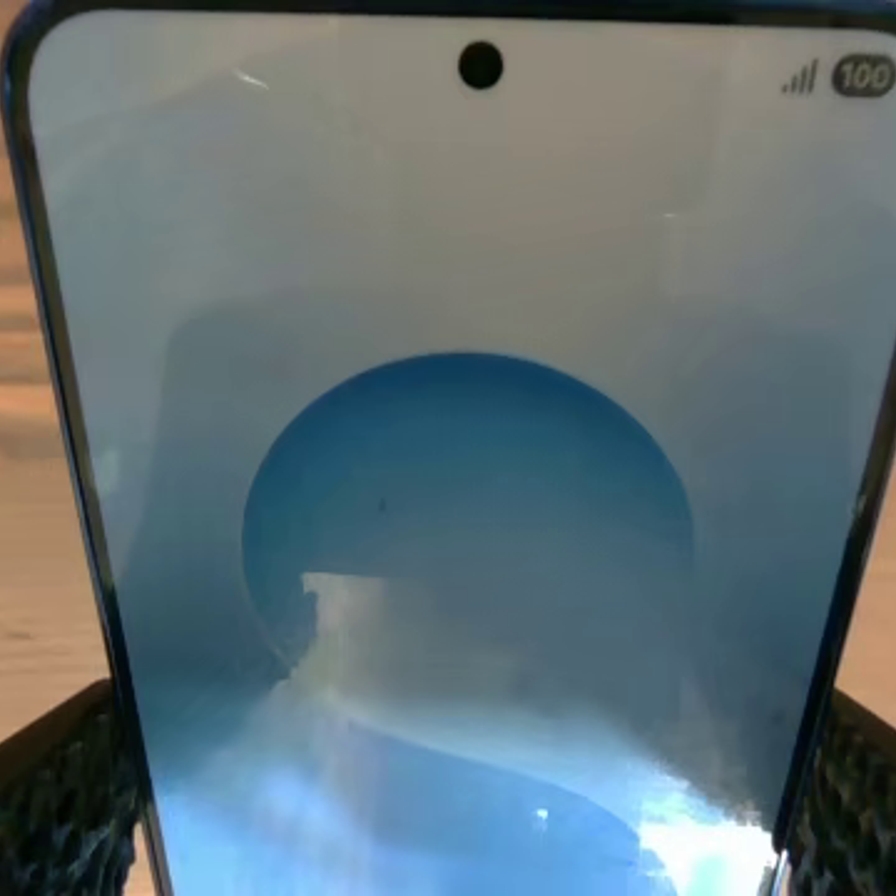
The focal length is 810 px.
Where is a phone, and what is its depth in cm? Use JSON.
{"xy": [486, 257], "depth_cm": 6.6}
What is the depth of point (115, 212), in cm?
6.5
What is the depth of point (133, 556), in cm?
7.8
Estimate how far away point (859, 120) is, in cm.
6.2
